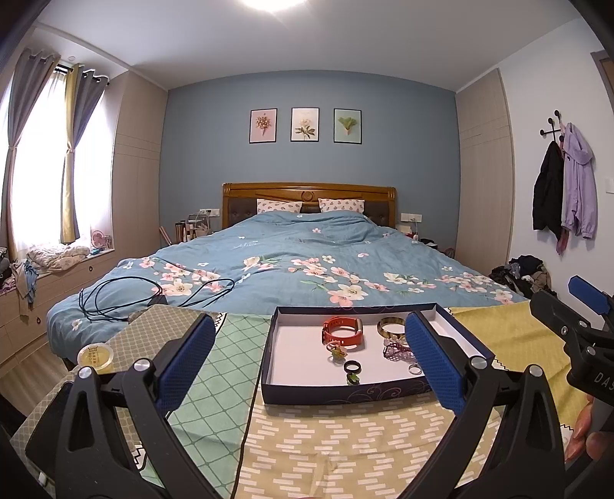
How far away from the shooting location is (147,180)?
220.9 centimetres

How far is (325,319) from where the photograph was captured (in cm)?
38.7

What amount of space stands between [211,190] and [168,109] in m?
1.346

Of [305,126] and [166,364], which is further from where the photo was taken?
[305,126]

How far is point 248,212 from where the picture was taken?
235.1 cm

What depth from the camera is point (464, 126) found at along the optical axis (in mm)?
2055

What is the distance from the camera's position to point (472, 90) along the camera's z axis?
171.9cm

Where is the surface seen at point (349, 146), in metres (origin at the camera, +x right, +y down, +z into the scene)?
(0.414, -1.063, 2.314)

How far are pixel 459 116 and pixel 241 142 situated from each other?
2.609m

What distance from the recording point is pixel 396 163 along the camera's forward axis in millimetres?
2326

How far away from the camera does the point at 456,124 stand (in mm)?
2179

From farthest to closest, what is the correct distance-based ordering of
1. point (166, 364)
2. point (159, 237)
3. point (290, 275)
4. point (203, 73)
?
1. point (159, 237)
2. point (203, 73)
3. point (290, 275)
4. point (166, 364)

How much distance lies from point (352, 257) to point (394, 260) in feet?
0.770

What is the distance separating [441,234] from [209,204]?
8.851 feet

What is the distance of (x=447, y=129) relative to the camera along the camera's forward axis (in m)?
2.203

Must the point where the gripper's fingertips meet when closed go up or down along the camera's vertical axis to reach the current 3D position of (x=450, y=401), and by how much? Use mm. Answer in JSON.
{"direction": "down", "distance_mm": 19}

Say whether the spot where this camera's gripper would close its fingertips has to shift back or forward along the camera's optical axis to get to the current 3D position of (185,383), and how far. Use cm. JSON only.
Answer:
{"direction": "back", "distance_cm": 5.9}

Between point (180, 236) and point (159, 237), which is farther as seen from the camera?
point (159, 237)

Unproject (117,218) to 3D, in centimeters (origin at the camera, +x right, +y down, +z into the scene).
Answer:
(-193.1, -28.4, 177.6)

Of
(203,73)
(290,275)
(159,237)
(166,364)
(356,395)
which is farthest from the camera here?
(159,237)

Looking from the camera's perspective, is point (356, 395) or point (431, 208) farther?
point (431, 208)

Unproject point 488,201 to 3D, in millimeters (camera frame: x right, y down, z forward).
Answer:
(1768, -450, 1812)

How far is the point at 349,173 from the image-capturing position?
7.779 feet

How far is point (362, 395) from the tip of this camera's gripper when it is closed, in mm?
158

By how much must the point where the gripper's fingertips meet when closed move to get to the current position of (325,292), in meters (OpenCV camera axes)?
(0.043, 0.091, 0.516)

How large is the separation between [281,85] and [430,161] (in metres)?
1.890

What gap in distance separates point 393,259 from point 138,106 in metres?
2.900
